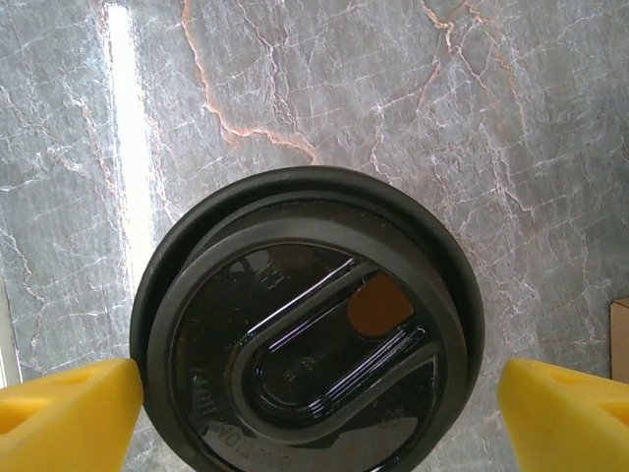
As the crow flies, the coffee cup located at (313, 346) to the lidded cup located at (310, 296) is 13 millimeters.
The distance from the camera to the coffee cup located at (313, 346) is 88 millimeters.
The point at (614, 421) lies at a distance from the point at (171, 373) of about 86 millimeters.
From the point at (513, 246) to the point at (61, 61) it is 253 millimeters.
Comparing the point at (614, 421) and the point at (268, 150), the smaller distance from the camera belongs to the point at (614, 421).
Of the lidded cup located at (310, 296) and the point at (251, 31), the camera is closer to the lidded cup located at (310, 296).
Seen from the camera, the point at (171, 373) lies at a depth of 87 millimeters.
